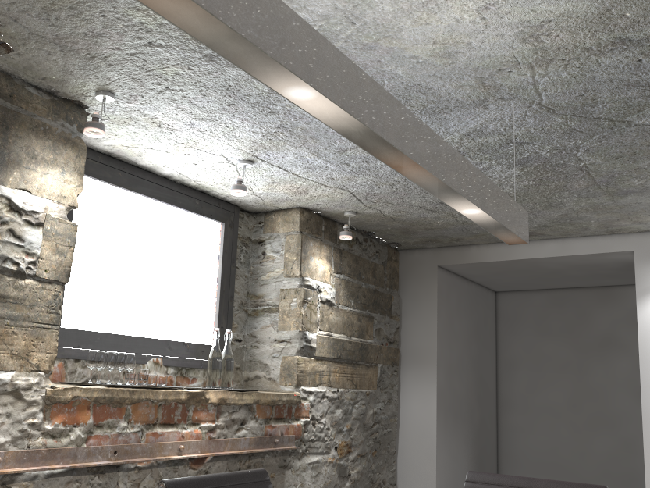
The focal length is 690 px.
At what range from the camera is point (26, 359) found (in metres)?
2.40

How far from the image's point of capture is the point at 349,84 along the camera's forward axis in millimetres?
1359

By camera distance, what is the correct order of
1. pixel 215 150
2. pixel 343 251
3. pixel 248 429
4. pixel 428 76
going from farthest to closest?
pixel 343 251
pixel 248 429
pixel 215 150
pixel 428 76

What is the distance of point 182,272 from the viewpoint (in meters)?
3.69

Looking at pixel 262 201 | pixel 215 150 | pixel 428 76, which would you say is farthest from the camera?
pixel 262 201

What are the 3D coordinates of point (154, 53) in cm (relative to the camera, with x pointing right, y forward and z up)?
(-56, 225, 62)

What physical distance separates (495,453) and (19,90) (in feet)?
15.9

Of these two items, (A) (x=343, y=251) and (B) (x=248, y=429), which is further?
(A) (x=343, y=251)

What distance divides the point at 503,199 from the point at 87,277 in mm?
1926

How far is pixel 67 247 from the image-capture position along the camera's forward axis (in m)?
2.57

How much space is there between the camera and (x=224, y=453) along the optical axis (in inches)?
125

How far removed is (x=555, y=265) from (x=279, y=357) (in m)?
2.17

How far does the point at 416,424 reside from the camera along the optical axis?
4891 mm

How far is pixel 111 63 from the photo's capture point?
2.33 metres

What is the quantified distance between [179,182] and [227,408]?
122cm

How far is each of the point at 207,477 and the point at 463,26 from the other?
4.97ft

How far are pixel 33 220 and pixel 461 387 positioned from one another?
371 cm

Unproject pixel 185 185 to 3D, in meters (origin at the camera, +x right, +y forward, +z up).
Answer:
(-0.76, 3.73, 0.32)

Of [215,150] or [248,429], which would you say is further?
[248,429]

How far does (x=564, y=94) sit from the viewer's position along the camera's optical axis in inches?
97.2

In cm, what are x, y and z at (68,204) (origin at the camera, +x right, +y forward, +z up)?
(-98, 261, 15)

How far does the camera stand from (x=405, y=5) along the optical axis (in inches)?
75.9

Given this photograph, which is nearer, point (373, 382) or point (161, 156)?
point (161, 156)
